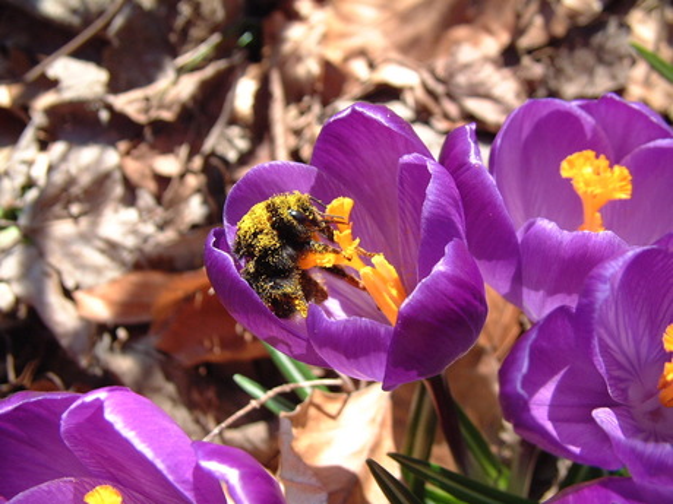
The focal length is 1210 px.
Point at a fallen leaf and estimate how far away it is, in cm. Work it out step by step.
Position in the image: (171, 316)
Edge pixels: (75, 291), (267, 352)
Apparent size = √((267 − 75)² + (352 − 291)²) = 201 px
Real size ≈ 4.7 cm
Depth = focal length × real size / apparent size = 1210 × 4.7 / 201 = 28.3 cm
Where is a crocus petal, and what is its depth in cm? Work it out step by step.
Position in the image: (483, 212)
Edge pixels: (455, 129), (515, 303)
Apparent size = √((515 − 455)² + (303 − 129)²) = 184 px
Real size ≈ 2.9 cm
Depth = focal length × real size / apparent size = 1210 × 2.9 / 184 = 19.1 cm
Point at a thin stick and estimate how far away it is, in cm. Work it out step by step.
Position in the image: (269, 396)
Edge pixels: (204, 438), (340, 379)
Apparent size = √((340 − 204)² + (438 − 379)²) = 148 px
Real size ≈ 2.9 cm
Depth = focal length × real size / apparent size = 1210 × 2.9 / 148 = 23.7 cm
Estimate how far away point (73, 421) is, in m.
0.186
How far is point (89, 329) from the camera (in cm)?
28.8
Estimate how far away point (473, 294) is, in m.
0.181
